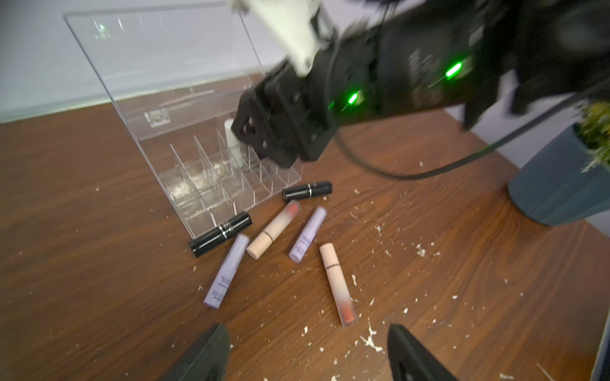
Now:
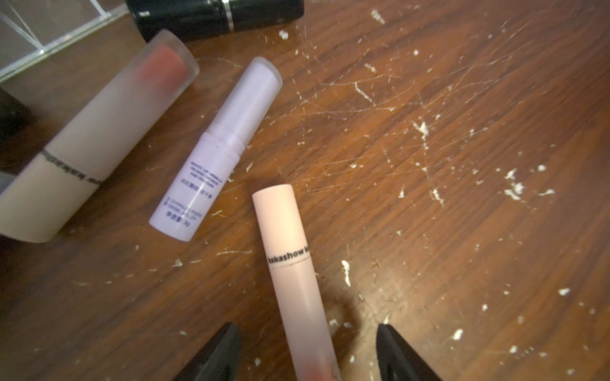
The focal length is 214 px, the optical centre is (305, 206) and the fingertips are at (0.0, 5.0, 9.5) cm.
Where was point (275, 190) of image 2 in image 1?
[327, 245]
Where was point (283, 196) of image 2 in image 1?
[330, 246]
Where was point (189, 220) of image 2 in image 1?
[302, 253]
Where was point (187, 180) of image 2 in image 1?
[301, 240]
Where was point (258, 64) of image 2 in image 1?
[319, 207]
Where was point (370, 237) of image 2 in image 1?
[362, 267]
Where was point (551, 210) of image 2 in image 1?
[440, 261]
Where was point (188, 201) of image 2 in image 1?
[302, 246]
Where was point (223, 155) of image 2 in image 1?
[311, 233]
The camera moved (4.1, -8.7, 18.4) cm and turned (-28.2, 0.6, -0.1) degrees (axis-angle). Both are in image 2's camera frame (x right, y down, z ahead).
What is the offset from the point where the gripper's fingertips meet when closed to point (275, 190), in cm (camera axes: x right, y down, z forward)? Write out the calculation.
Match in image 1: (327, 245)
Lens distortion: small, but non-square pixels can throw off triangulation
Estimated depth ≈ 9.4 cm
Right of the camera = (x − centre x) × depth / focal length = (275 − 305) × 9.4 / 214 = -1.3 cm
Down from the camera = (y − centre y) × depth / focal length = (190 − 206) × 9.4 / 214 = -0.7 cm
From the fingertips = (right, down, depth) − fingertips = (-1.3, -0.7, 9.4) − (0.0, 5.0, 9.5) = (-1.3, -5.7, -0.1) cm
Between the fingers? no
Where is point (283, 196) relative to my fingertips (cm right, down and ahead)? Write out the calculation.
Match in image 1: (330, 246)
Lens distortion: small, but non-square pixels can throw off triangulation
Estimated depth ≈ 9.4 cm
Right of the camera = (x − centre x) × depth / focal length = (283 − 305) × 9.4 / 214 = -1.0 cm
Down from the camera = (y − centre y) × depth / focal length = (196 − 206) × 9.4 / 214 = -0.4 cm
From the fingertips = (right, down, depth) − fingertips = (-1.0, -0.4, 9.4) − (0.0, 5.0, 9.5) = (-1.0, -5.4, -0.1) cm
Between the fingers? no
